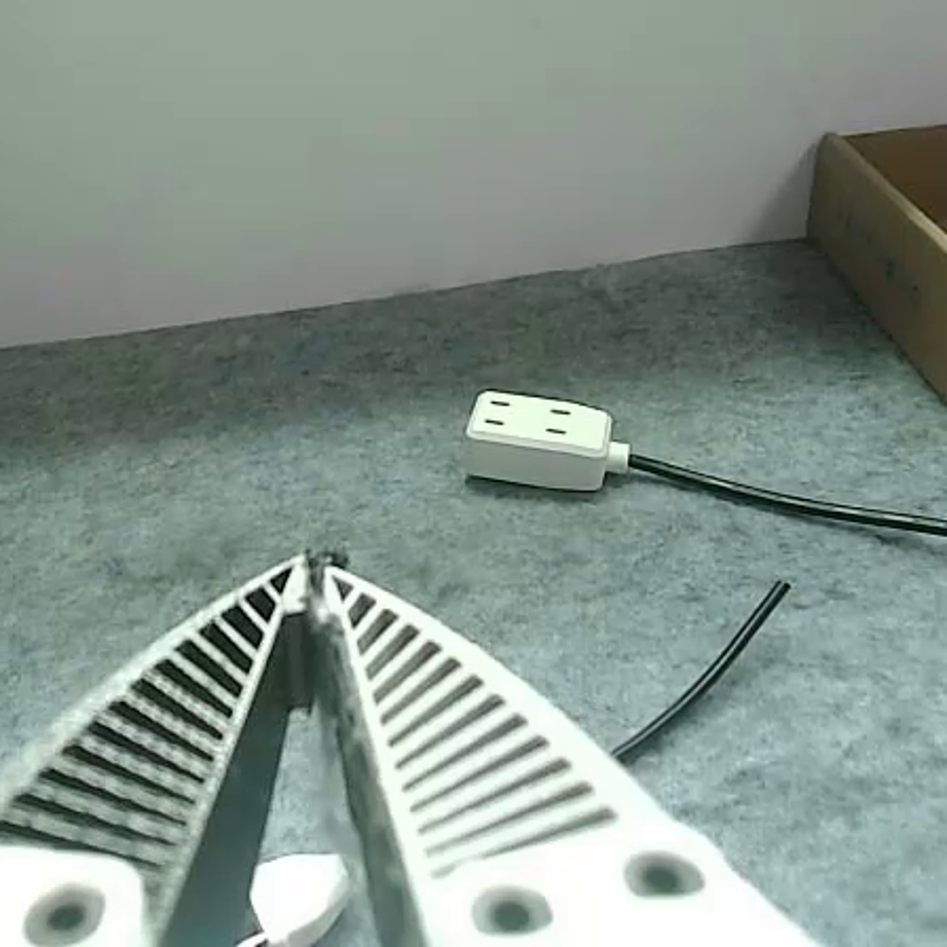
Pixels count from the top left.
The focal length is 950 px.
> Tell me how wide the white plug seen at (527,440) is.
around 31 mm
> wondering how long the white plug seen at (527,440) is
around 57 mm
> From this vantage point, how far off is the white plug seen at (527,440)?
around 329 mm
